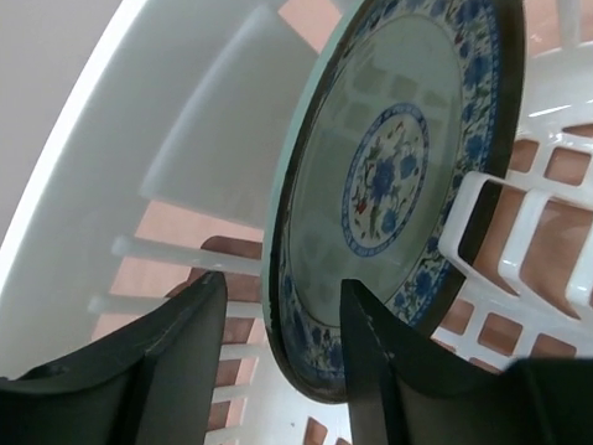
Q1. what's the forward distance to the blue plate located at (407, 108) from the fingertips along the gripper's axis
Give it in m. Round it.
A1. 0.05 metres

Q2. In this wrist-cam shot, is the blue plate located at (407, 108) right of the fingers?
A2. yes

